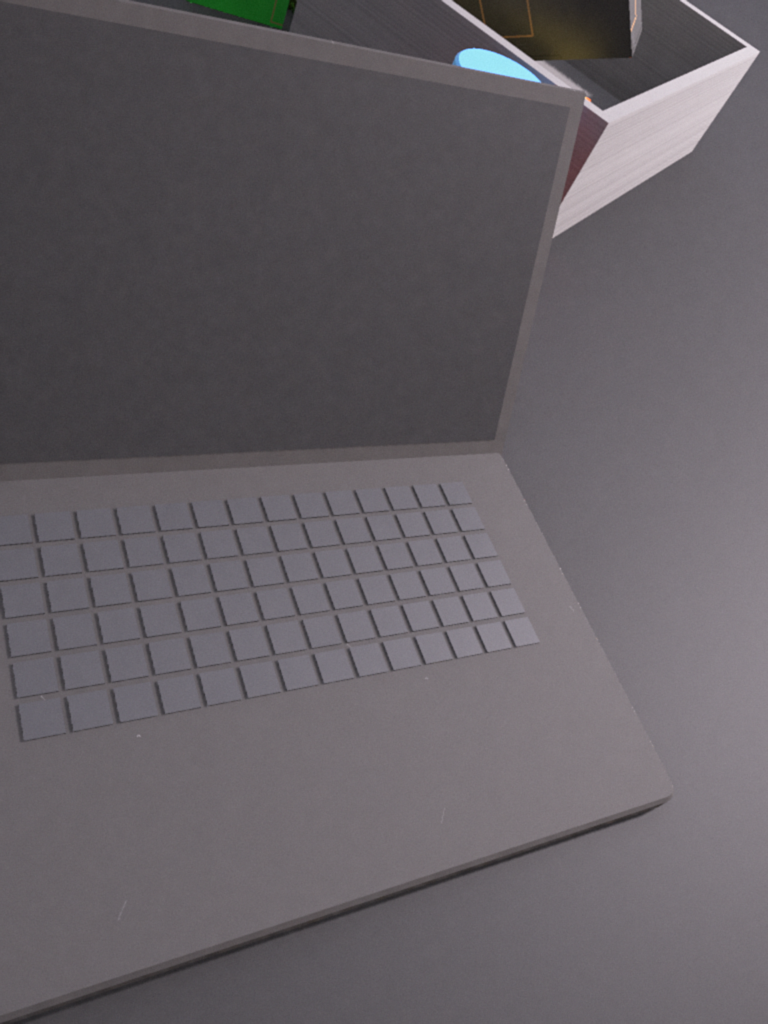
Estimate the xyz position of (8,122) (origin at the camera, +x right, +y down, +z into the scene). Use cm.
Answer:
(-15.2, -15.7, 35.4)

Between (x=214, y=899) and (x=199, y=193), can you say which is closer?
(x=214, y=899)

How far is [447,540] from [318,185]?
0.201 meters

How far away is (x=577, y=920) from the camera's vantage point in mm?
404

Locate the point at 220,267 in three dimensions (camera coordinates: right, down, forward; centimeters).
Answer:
(-7.9, -11.8, 42.1)

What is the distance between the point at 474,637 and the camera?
46.4 cm

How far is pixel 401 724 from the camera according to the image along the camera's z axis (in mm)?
418

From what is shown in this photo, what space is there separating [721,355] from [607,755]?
444mm

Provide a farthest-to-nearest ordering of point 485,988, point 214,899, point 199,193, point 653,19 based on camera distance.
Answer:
point 653,19, point 199,193, point 485,988, point 214,899

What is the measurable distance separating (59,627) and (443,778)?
18.7 cm

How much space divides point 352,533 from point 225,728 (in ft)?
0.441

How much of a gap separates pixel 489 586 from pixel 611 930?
7.08 inches

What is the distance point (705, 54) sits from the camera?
952mm

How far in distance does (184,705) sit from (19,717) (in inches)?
2.63

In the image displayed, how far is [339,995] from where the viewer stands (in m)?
0.349

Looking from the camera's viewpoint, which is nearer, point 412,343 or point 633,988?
point 633,988

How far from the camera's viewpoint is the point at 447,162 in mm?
452

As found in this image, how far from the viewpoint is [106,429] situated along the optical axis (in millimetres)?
432

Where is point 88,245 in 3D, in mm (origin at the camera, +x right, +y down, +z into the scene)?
(-131, -119, 389)

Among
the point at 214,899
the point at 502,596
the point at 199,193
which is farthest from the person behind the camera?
the point at 502,596

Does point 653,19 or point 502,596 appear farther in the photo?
point 653,19

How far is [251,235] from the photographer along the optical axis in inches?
16.59

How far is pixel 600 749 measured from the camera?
45.1 centimetres
